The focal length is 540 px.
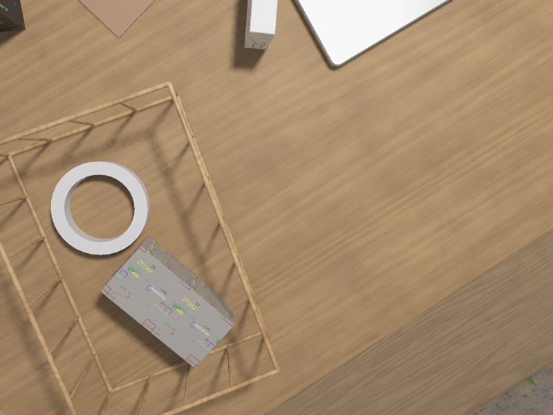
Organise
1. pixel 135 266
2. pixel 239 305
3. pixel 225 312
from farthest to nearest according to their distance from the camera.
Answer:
pixel 239 305 → pixel 225 312 → pixel 135 266

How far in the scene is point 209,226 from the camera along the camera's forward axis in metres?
0.64

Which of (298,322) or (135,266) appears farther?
(298,322)

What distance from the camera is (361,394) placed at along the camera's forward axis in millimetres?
1543

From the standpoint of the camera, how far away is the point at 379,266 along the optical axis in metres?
0.67

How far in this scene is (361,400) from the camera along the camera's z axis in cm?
154.4

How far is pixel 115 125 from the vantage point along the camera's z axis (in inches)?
24.30

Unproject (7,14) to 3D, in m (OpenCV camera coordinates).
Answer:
(-0.270, -0.193, 0.544)

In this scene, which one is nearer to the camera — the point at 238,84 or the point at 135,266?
the point at 135,266

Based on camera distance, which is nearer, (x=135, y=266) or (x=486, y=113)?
(x=135, y=266)

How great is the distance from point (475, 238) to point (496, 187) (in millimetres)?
70

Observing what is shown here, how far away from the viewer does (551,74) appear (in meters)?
0.67

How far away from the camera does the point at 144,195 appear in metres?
0.61

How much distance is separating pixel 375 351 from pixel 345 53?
109.9cm

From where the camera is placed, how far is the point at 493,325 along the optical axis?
5.143 feet

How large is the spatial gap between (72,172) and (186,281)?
0.17 m

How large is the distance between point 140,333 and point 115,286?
0.11 meters

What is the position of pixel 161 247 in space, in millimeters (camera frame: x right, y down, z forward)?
(-133, 47, 626)

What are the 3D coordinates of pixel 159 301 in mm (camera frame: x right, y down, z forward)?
(-123, 99, 570)

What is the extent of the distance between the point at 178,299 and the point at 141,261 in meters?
0.06

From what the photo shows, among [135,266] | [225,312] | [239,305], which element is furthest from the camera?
[239,305]

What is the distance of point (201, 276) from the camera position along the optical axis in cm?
64.8

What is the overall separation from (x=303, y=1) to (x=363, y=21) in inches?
2.91
